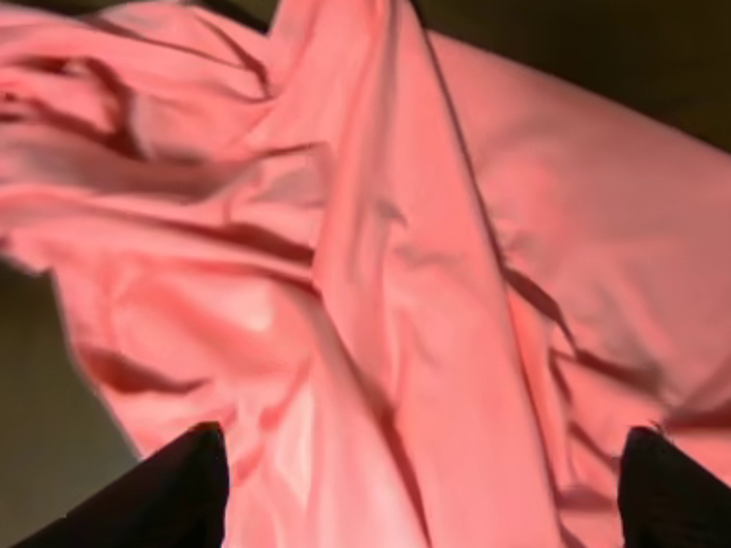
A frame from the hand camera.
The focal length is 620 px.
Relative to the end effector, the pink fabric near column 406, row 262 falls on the left.
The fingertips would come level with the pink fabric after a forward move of 23 cm.
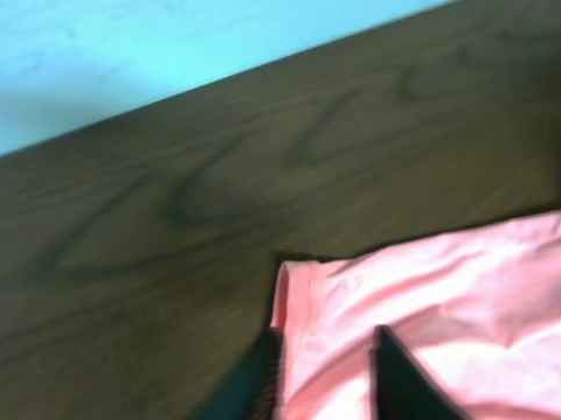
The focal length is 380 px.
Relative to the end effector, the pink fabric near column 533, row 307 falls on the right.
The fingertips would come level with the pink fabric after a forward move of 16 cm.
